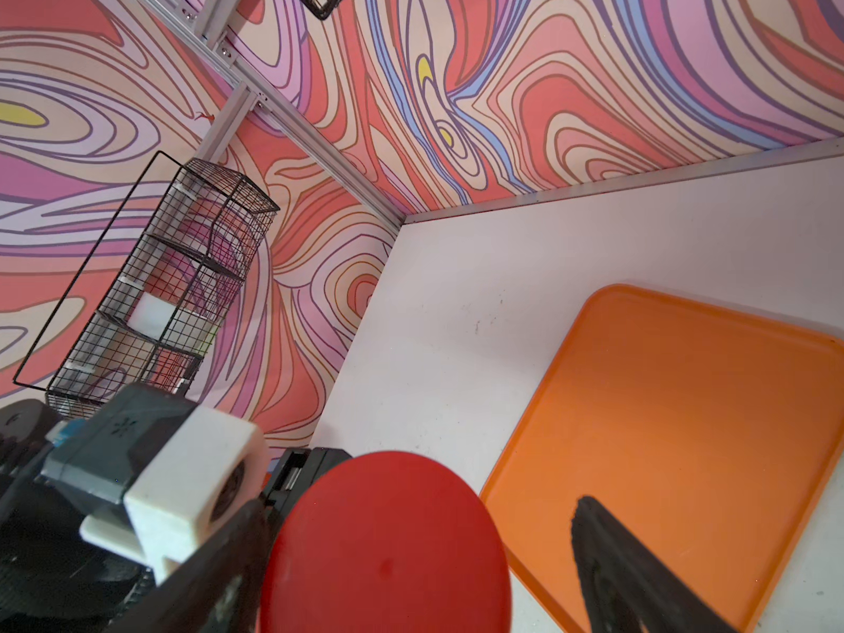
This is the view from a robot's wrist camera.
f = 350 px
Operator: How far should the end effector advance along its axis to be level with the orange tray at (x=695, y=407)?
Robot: The axial distance from the jaws to the orange tray is 7.7 inches.
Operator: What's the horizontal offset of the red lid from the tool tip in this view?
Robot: Seen from the wrist camera, the red lid is offset from the fingertips by 0.3 inches to the left.
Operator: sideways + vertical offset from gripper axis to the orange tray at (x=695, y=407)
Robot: In the end effector's frame, pointing the fingers straight at the orange tray at (x=695, y=407) calls for a shift of 9.8 inches to the right and 5.0 inches down.
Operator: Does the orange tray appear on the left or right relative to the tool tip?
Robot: In the photo, the orange tray is found to the right of the gripper.
